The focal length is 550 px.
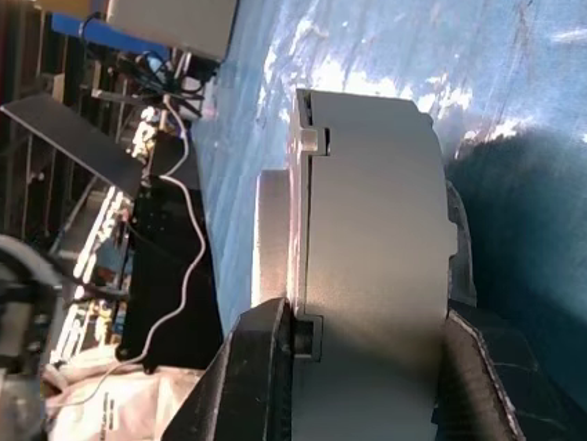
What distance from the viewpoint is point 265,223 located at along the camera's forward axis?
0.364 feet

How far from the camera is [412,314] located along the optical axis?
0.278ft

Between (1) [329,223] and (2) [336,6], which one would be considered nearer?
(1) [329,223]

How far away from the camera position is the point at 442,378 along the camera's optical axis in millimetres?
85

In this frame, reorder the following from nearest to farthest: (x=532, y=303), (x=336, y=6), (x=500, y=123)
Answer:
(x=532, y=303)
(x=500, y=123)
(x=336, y=6)

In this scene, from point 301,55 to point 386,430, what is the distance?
279 mm

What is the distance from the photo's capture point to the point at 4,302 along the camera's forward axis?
260 mm

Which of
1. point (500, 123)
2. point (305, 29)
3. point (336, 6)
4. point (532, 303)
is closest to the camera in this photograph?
point (532, 303)

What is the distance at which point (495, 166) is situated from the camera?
5.00 inches

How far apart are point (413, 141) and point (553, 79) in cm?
4.0

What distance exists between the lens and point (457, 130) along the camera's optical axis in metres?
0.147

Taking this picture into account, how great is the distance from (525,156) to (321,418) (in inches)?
2.77

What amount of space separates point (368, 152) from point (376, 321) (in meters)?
0.029

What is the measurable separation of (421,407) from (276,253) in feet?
0.127

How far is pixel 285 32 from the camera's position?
0.395 m

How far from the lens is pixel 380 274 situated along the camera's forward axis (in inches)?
3.35

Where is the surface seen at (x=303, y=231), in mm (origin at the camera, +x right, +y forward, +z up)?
(2, 87, -2)

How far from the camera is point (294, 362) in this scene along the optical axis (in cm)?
8.5

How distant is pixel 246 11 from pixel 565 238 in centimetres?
62.3

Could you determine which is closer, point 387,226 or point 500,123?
point 387,226

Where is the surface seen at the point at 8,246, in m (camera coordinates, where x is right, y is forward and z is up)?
(-0.139, 0.269, -0.013)

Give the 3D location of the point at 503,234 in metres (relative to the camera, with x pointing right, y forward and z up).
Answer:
(0.046, 0.119, -0.003)

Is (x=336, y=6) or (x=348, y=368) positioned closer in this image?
(x=348, y=368)
